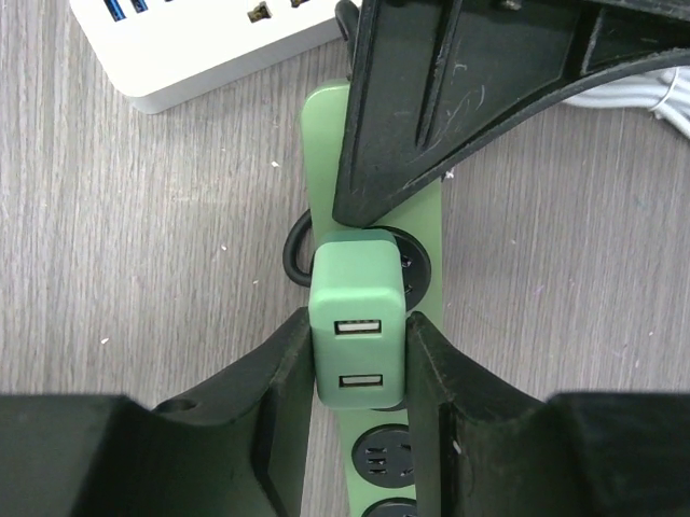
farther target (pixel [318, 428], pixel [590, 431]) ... Pixel [318, 428].
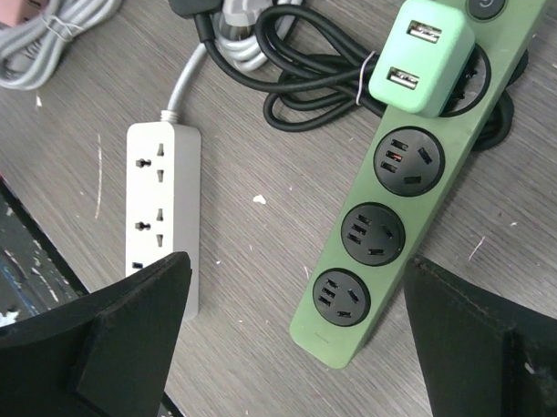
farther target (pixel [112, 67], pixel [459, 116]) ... Pixel [112, 67].
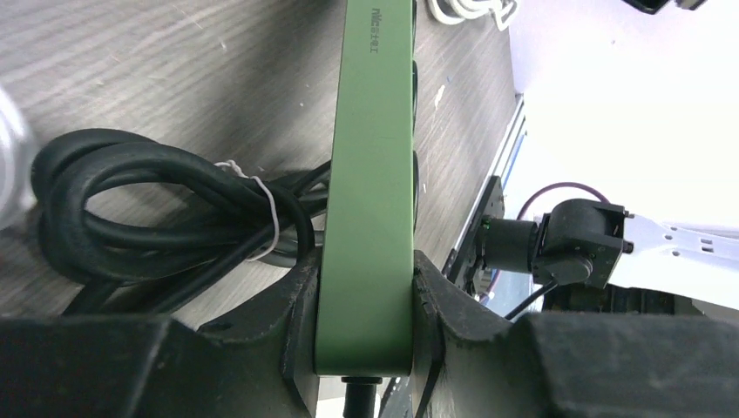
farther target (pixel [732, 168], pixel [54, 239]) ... Pixel [732, 168].
